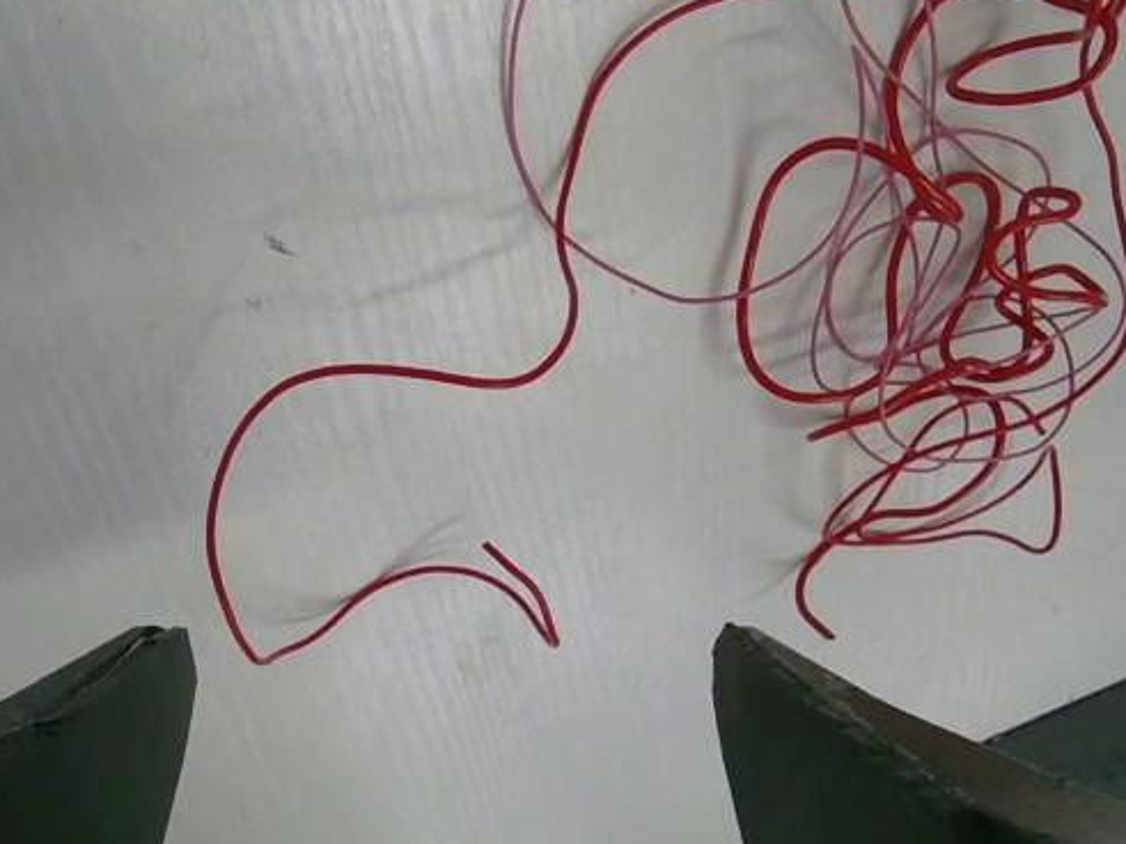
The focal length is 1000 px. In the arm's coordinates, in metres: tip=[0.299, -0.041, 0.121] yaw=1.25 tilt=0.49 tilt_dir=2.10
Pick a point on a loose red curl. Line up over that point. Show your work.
Loose red curl: pixel (402, 372)
Going straight down, the gripper lands at: (313, 401)
Gap right in the image ~ 0.022 m
Gap up in the image ~ 0.005 m
Image right, in the arm's axes = (cos(yaw), sin(yaw)) = (cos(1.25), sin(1.25)) = (0.315, 0.949)
Image up, in the arm's axes = (-sin(yaw), cos(yaw)) = (-0.949, 0.315)
Move = gap right * image right + gap up * image up = 0.022 * (0.315, 0.949) + 0.005 * (-0.949, 0.315) = (0.002, 0.022) m
Target = tip + move = (0.299, -0.041) + (0.002, 0.022) = (0.301, -0.019) m
Length of the move = sqrt(0.002**2 + 0.022**2) = 0.022 m
Already lined up (within 0.02 m)? 0.022 >= 0.02, so no
